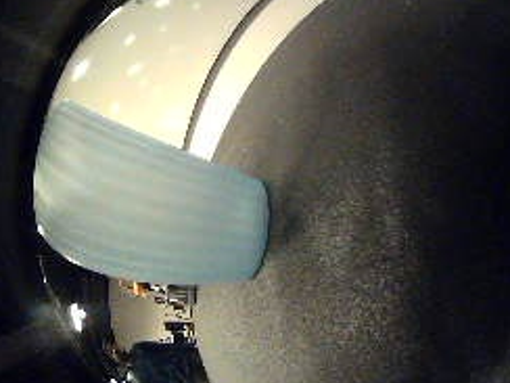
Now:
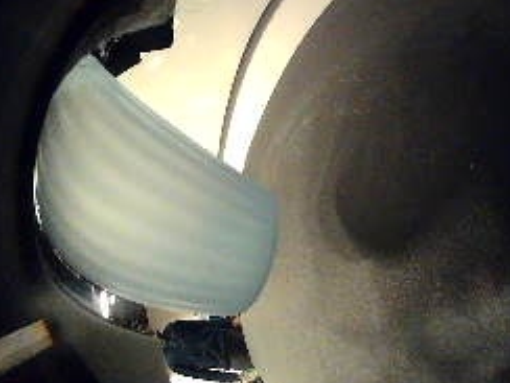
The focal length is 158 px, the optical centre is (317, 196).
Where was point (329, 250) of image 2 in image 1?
hidden
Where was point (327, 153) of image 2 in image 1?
hidden
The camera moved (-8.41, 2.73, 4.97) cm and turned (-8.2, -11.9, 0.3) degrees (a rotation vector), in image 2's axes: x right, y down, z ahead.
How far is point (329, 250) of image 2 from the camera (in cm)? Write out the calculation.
Same point in image 1: hidden, so can't triangulate
Depth by eye ≈ 12.8 cm
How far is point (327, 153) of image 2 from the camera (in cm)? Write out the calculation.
Same point in image 1: hidden, so can't triangulate
Depth by eye ≈ 15.2 cm
